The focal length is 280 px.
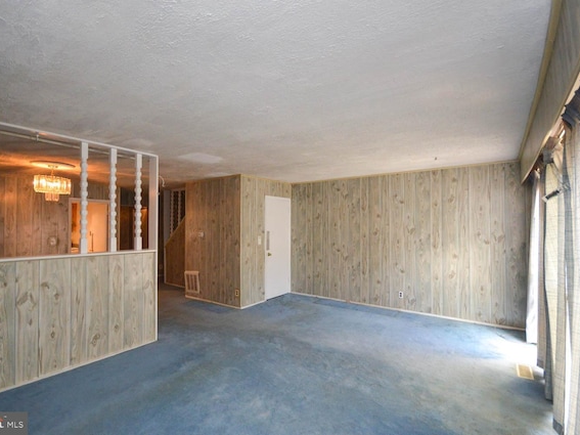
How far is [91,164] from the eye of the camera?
175 inches

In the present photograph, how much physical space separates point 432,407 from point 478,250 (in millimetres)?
2949

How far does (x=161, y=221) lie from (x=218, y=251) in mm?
3709

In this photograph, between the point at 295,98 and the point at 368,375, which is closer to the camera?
the point at 295,98

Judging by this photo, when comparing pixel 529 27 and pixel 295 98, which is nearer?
pixel 529 27

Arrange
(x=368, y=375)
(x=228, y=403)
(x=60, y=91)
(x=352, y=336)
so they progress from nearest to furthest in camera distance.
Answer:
(x=60, y=91)
(x=228, y=403)
(x=368, y=375)
(x=352, y=336)

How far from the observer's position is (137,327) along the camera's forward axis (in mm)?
3552

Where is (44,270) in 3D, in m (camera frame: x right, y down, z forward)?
(-2.55, 0.55, 2.84)

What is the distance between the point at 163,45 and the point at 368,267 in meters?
4.91

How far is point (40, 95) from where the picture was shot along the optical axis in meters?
2.07

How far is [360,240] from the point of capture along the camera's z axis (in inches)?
218

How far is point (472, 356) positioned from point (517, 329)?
1.48 meters

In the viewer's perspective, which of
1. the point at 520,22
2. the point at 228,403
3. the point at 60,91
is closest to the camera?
the point at 520,22

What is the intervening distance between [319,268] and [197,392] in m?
3.89

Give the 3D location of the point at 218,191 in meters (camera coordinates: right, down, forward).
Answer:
(-1.45, -0.52, 5.60)

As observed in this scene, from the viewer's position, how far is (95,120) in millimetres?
2572

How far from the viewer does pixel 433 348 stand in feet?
11.6

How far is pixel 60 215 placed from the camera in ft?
20.3

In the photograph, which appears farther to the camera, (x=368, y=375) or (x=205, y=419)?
(x=368, y=375)

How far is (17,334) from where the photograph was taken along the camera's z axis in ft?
8.65

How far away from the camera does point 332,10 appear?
125 cm

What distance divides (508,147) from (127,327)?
5.32 meters

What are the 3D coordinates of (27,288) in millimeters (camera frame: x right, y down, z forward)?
(-2616, 702, 2716)
